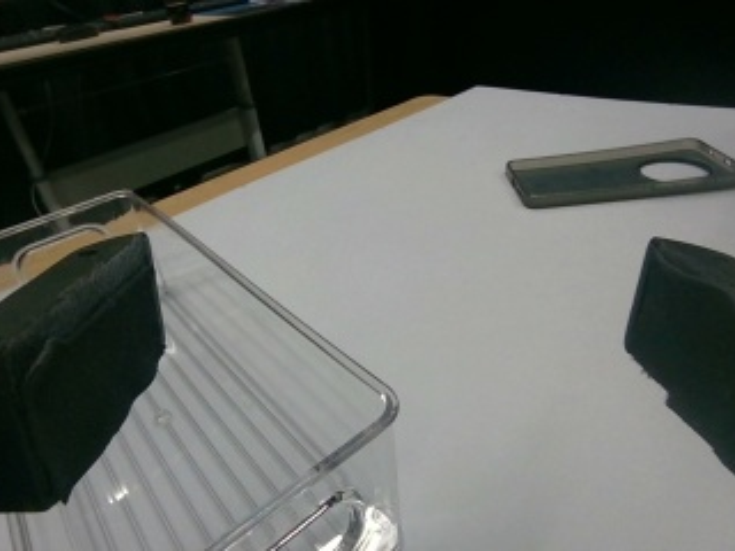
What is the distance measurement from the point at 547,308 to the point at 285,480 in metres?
0.172

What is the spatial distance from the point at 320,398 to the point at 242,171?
450 mm

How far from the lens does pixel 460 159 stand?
490 mm

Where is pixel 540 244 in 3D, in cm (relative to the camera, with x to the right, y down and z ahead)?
(11.9, -2.1, 34.4)

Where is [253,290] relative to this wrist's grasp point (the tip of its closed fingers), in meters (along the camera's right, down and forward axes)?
(-0.054, 0.004, 0.087)

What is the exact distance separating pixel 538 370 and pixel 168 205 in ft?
1.389

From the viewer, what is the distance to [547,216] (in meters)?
0.376

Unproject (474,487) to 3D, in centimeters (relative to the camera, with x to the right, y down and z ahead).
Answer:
(4.3, 8.5, 19.9)

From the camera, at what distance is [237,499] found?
0.669ft

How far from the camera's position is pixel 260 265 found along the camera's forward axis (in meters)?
0.362

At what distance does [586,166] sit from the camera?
435mm

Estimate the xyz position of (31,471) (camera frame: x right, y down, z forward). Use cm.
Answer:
(-4.2, 2.5, 6.1)

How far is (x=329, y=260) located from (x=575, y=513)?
223 mm

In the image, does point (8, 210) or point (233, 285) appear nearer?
point (233, 285)

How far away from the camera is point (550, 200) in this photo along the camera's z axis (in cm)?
38.7

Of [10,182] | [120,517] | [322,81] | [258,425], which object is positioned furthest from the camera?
[322,81]

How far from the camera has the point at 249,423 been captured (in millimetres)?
237

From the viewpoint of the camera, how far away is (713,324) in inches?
2.83

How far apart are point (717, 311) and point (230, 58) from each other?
1.872m

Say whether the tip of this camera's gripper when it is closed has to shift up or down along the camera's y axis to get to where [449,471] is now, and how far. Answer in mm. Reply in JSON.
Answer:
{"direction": "down", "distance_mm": 79}

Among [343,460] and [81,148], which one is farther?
[81,148]

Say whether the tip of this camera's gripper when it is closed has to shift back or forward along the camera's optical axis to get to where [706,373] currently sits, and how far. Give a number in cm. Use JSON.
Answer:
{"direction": "back", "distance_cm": 3.8}

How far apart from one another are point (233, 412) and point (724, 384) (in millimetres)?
215

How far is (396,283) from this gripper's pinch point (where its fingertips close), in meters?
0.212

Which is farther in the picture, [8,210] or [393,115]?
[8,210]

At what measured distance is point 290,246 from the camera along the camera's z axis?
0.379m

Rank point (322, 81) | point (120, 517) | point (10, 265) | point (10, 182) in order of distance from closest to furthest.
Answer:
point (120, 517), point (10, 265), point (10, 182), point (322, 81)
